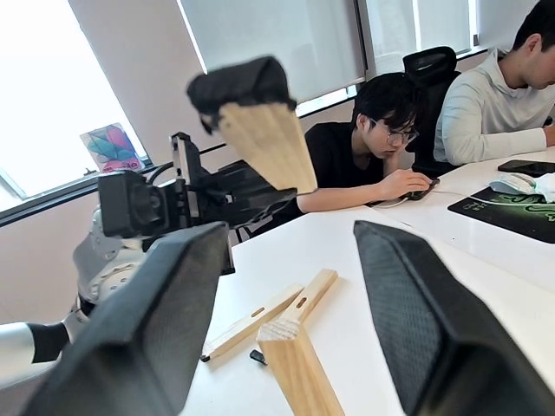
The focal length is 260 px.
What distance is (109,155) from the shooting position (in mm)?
1505

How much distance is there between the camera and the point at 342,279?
0.57 m

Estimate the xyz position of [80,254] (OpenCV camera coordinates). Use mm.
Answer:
(-206, 35, 268)

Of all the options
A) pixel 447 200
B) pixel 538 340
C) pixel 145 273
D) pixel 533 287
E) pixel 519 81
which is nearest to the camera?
pixel 145 273

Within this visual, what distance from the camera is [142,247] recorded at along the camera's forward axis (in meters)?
0.25

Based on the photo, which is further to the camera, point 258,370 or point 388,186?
point 388,186

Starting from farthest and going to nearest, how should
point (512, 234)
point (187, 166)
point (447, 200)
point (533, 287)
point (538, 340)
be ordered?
point (447, 200) > point (512, 234) > point (533, 287) > point (538, 340) > point (187, 166)

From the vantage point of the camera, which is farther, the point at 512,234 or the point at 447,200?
the point at 447,200

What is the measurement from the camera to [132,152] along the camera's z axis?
154.1 centimetres

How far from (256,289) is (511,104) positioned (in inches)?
44.83

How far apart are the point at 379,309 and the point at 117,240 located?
258 mm

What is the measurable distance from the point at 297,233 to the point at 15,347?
631 mm

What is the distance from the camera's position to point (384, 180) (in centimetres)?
80.7

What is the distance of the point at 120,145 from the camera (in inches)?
59.49

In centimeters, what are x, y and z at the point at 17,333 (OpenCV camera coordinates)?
(-31.2, 13.4, 30.5)

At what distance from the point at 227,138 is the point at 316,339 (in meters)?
0.41

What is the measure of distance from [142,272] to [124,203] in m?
0.12

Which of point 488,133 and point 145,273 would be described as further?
point 488,133

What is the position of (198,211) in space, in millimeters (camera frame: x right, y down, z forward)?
(-63, -6, 197)

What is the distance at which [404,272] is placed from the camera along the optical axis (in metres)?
0.07

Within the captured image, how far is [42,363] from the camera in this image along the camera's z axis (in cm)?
30.6

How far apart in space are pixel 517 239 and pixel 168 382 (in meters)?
0.69

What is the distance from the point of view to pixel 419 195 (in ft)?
2.58
